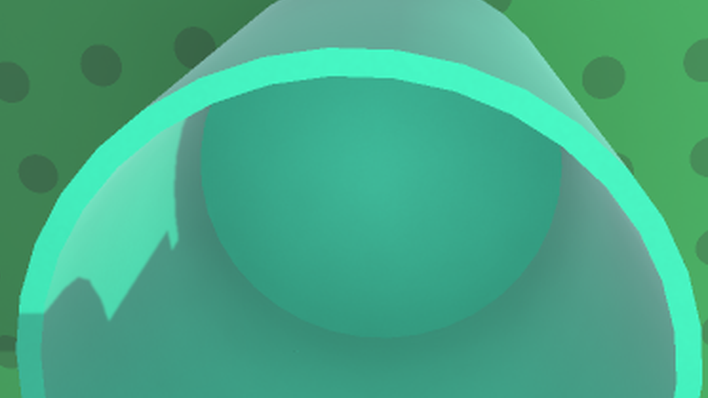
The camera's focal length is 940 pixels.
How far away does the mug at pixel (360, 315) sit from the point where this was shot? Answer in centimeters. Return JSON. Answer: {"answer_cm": 21.1}
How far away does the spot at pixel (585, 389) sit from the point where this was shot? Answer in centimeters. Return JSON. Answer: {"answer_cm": 14.7}
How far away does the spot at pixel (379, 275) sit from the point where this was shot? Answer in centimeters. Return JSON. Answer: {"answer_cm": 20.8}
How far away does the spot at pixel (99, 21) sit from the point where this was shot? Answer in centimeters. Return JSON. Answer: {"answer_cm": 19.9}
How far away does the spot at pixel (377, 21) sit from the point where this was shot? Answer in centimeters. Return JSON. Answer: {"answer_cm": 12.1}
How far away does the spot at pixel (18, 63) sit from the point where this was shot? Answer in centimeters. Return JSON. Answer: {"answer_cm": 20.2}
